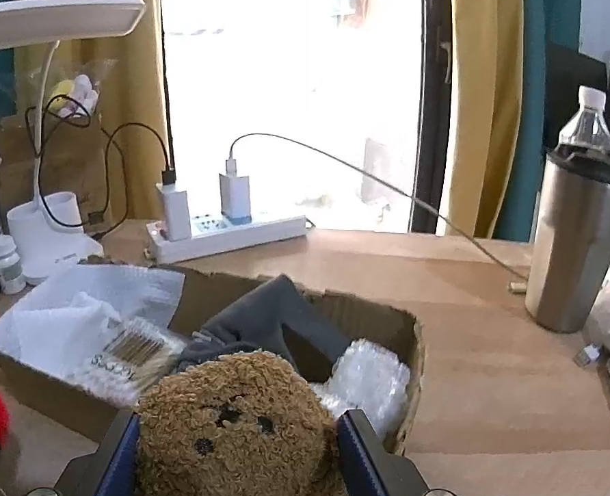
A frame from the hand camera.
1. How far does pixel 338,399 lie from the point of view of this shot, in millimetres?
About 193 millimeters from the camera.
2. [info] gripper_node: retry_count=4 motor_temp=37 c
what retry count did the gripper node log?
4 retries
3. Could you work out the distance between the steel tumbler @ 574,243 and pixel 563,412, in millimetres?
142 millimeters or so.
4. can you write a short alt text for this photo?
a gripper holds a fuzzy brown plush toy by an open box on a wooden desk.
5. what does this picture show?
a wooden table in front of a bright window, with a brown plush between gripper fingers, a box of odds and ends, a power strip with chargers, a lamp and a metal tumbler.
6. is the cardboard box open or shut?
it's open
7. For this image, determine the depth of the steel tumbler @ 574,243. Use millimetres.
316 millimeters from the camera.
